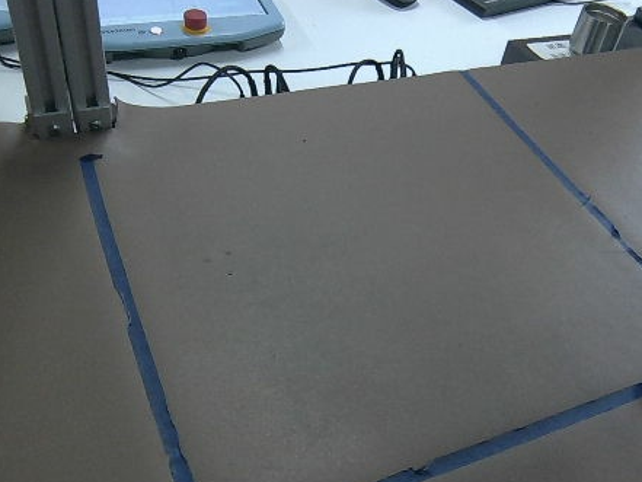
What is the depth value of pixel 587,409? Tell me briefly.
About 0.437 m from the camera.
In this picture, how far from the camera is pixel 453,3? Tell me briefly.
Its depth is about 1.102 m.
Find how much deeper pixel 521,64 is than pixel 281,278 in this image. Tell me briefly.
Roughly 0.273 m.
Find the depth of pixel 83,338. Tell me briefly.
0.436 m.
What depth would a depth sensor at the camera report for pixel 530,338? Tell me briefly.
0.476 m from the camera.
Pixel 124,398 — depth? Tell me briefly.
Looks like 0.408 m.
